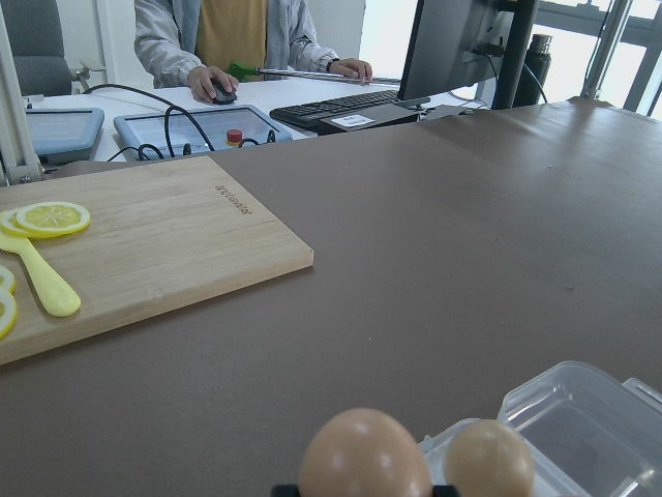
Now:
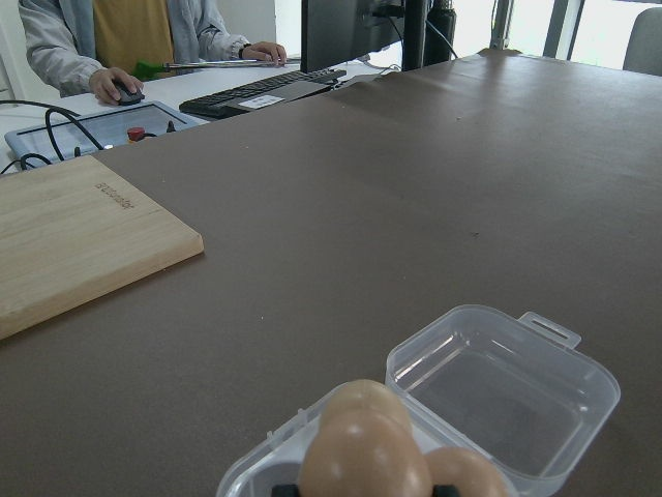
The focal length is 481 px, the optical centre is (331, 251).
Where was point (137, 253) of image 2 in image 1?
[258, 259]
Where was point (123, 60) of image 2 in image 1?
[218, 59]
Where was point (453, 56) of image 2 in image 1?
[542, 100]
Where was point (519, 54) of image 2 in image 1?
[610, 107]
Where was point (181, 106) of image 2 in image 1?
[272, 112]
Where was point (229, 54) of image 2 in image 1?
[317, 66]
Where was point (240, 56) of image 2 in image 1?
[327, 69]
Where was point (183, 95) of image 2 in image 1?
[274, 102]
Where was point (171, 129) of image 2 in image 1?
[272, 138]
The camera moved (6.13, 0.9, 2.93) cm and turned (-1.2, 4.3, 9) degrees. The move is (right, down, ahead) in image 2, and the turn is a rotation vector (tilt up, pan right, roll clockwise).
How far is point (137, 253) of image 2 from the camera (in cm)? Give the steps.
Same point in image 1: (258, 259)
Lens distortion: small
Corrected for the turn = (258, 259) rotated by (1.2, -4.3, -9) degrees = (222, 263)
Parallax in x = 222 - 137 = 85 px
Pixels from centre = 222 - 331 = -109 px
Depth = (focal length * move right - pixels from centre * move ahead) / parallax = (481 * 6.13 - (-109) * 2.93) / 85 = (2948.53 - (-319.37)) / 85 = 3267.9 / 85 = 38.4 cm
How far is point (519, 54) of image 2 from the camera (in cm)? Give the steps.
Same point in image 1: (610, 107)
Lens distortion: small
Corrected for the turn = (610, 107) rotated by (1.2, -4.3, -9) degrees = (540, 64)
Parallax in x = 540 - 519 = 21 px
Pixels from centre = 540 - 331 = 209 px
Depth = (focal length * move right - pixels from centre * move ahead) / parallax = (481 * 6.13 - 209 * 2.93) / 21 = (2948.53 - 612.37) / 21 = 2336.16 / 21 = 111.2 cm
